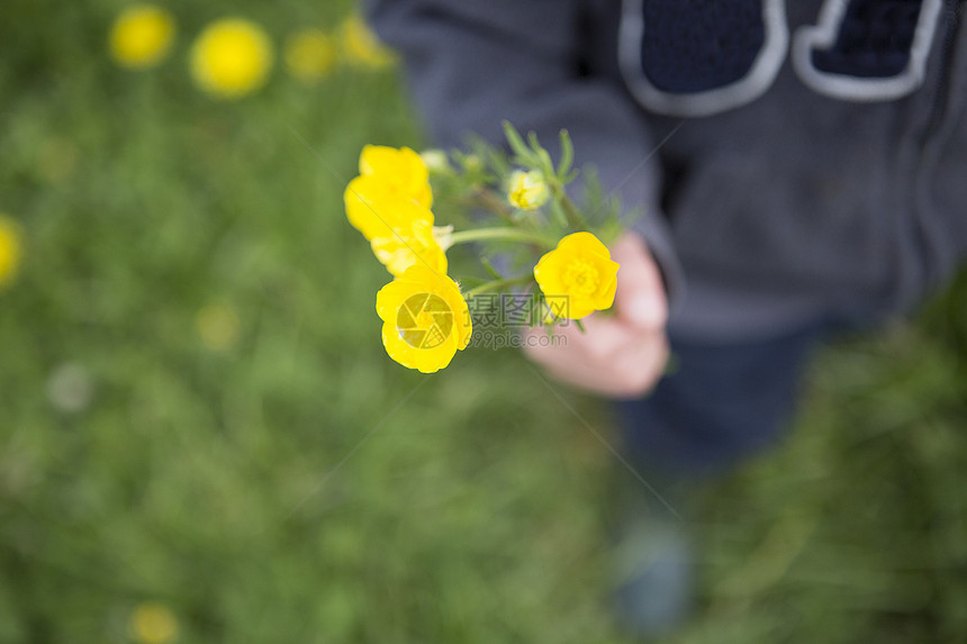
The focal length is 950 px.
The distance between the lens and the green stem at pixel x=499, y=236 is 35.5 cm.
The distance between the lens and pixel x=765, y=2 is 39.4 cm.
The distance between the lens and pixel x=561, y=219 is 36.5 cm.
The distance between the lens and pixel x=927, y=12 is 33.5 cm.
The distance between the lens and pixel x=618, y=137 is 52.6 cm.
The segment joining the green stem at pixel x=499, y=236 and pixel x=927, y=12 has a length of 17.0 cm.
